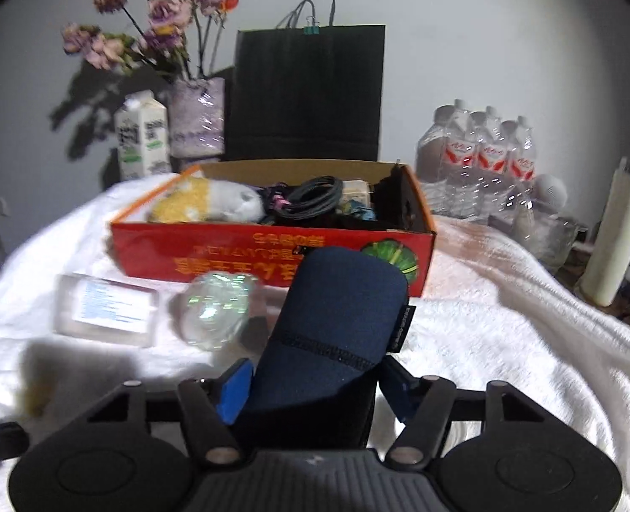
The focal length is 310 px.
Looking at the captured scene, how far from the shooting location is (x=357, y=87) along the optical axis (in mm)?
430

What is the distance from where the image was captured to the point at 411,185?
356 millimetres

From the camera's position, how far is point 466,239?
34.4 centimetres

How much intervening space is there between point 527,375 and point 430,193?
0.46 meters

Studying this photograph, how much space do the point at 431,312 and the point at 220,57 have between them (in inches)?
23.88

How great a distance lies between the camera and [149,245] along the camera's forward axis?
28.5 centimetres

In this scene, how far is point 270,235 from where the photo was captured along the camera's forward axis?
25.5 cm

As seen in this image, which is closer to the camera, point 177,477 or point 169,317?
point 177,477

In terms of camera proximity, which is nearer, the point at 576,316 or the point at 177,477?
the point at 177,477

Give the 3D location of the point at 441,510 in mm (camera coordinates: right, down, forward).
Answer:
(21, 41, 35)

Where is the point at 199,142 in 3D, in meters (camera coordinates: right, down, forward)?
(-0.205, -0.208, 0.513)

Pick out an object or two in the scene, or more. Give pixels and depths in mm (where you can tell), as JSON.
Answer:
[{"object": "white cylinder", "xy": [615, 238]}, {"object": "dark blue fabric pouch", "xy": [341, 318], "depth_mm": 126}, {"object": "red cardboard box", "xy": [231, 259], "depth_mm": 276}, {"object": "milk carton", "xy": [142, 137], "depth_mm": 474}, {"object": "black paper bag", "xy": [311, 95], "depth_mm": 456}]

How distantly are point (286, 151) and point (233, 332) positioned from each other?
14.38 inches

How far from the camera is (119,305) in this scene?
0.18m

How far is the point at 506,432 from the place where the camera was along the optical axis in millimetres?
53

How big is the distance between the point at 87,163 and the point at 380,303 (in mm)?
969

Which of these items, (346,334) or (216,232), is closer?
(346,334)

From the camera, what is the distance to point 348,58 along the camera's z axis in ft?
1.36
